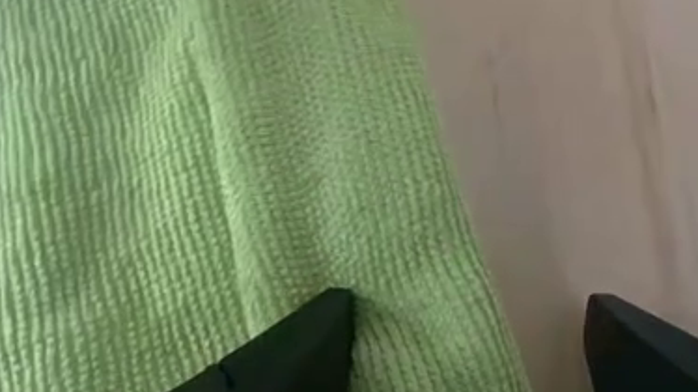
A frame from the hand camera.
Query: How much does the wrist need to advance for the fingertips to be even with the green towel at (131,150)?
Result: Looks like 0.5 inches.
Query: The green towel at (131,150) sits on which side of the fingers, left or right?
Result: Looks like left.
